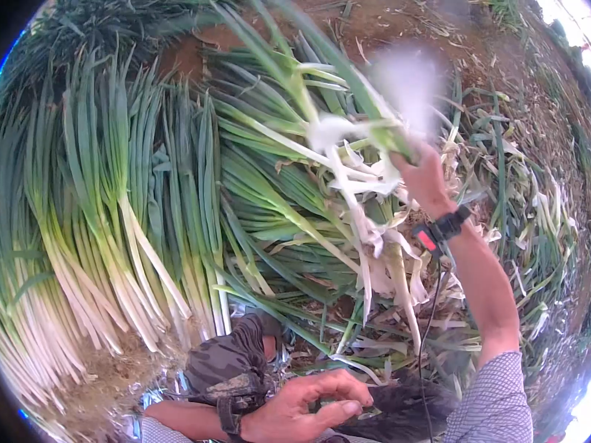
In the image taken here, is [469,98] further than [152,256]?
Yes

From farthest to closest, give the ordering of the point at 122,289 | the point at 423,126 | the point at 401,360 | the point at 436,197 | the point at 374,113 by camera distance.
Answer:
the point at 423,126, the point at 401,360, the point at 122,289, the point at 374,113, the point at 436,197

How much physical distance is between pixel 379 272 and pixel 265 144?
0.463m

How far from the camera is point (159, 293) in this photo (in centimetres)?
54.2

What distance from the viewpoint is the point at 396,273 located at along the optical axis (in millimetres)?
536

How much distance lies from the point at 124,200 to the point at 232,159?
0.338m

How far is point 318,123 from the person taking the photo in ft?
1.445

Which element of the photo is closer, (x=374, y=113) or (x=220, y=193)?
(x=374, y=113)

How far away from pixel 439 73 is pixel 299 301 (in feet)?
3.695

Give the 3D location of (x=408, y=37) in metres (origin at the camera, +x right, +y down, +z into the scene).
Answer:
(0.540, -0.929, 0.743)

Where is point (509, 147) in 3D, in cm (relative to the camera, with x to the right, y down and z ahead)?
(92.5, -32.9, 61.7)

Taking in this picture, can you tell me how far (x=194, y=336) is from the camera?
1.993ft

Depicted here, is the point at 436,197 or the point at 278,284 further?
the point at 278,284

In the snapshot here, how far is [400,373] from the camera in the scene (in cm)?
53.9

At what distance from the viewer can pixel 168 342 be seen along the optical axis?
53.0 centimetres

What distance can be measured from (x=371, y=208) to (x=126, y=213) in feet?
2.039

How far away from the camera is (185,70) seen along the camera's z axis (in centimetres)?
66.6

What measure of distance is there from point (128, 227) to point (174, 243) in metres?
0.162

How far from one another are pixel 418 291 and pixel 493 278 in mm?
329

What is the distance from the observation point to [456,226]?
0.889 ft

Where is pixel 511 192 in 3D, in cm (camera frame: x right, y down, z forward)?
(90.8, -12.3, 62.5)

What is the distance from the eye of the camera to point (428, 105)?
68.3 centimetres

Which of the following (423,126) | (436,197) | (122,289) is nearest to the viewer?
(436,197)
